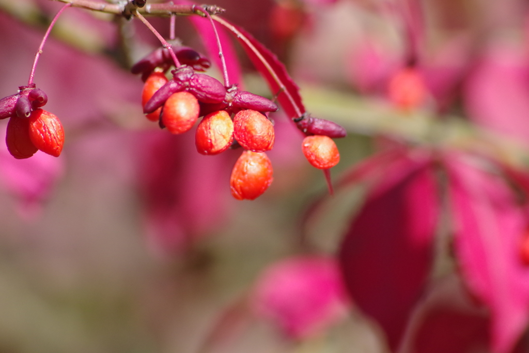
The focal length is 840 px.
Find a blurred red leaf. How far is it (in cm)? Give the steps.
Pixel: (392, 246)
Opposite edges: (390, 347), (409, 159)
Size in pixels = √((409 − 390)² + (347 − 159)²) = 189 px
Physical size ≈ 3.5 cm
Distance = focal length × physical size ÷ size in pixels = 840 × 3.5 ÷ 189 = 15.6 cm
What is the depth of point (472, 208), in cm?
15.5
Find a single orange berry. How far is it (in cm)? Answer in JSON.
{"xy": [151, 90], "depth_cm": 11.2}
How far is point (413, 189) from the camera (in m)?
0.16
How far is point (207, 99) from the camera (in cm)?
10.3
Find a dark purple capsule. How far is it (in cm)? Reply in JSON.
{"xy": [320, 127], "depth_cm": 10.8}
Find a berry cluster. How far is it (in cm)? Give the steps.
Pixel: (216, 115)
Opposite edges: (144, 58), (271, 170)
Size in pixels = √((271 − 144)² + (170 − 58)²) = 169 px
Physical size ≈ 2.1 cm
Distance = focal length × physical size ÷ size in pixels = 840 × 2.1 ÷ 169 = 10.4 cm
